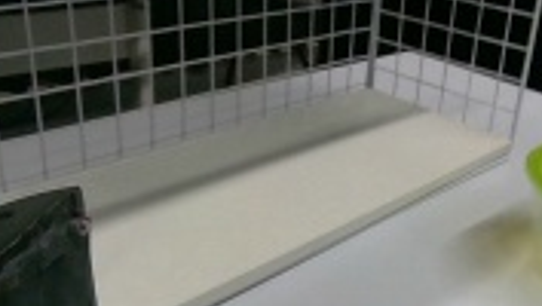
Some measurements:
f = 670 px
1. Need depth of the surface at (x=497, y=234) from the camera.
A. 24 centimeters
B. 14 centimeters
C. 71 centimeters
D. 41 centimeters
D
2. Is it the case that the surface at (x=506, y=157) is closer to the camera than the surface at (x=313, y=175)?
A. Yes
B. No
B
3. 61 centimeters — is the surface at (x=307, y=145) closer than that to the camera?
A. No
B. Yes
B
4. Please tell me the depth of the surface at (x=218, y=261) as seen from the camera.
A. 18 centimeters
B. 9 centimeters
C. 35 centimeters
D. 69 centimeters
C
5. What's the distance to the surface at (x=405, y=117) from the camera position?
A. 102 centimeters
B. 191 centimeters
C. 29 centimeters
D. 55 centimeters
D
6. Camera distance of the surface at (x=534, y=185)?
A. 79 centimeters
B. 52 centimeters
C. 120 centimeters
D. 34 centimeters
D
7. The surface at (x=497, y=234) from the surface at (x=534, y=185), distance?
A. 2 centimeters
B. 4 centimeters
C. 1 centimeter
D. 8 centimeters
D
